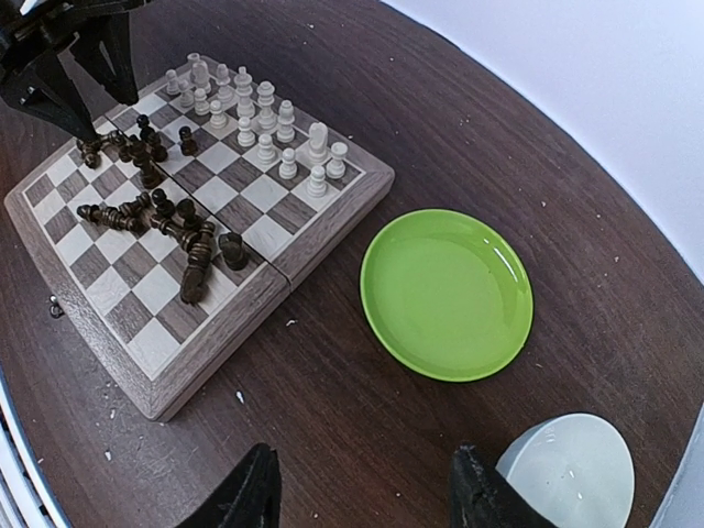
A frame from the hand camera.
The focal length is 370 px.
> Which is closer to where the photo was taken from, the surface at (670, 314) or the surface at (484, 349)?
Looks like the surface at (484, 349).
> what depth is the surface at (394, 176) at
The camera is 333 millimeters from the surface at (394, 176).
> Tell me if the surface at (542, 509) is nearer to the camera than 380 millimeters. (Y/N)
Y
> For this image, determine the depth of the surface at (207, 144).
It's about 316 millimeters away.
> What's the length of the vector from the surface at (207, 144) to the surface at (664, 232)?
Somewhere around 594 millimeters.
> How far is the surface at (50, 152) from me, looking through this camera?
Roughly 318 millimeters from the viewpoint.
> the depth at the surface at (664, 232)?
The depth is 411 millimeters.
